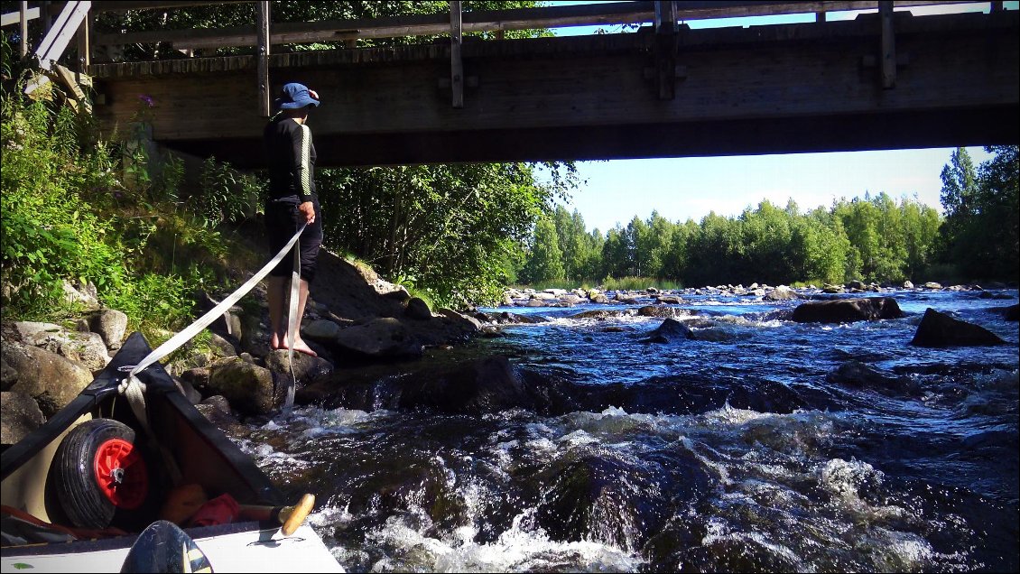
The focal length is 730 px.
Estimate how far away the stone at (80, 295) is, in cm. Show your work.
Endpoints: (64, 295), (98, 295)
Physical size ~ 32.8 cm
Size in pixels = 98 - 64 = 34 px
Depth = focal length * physical size / size in pixels = 730 * 32.8 / 34 = 704.2 cm
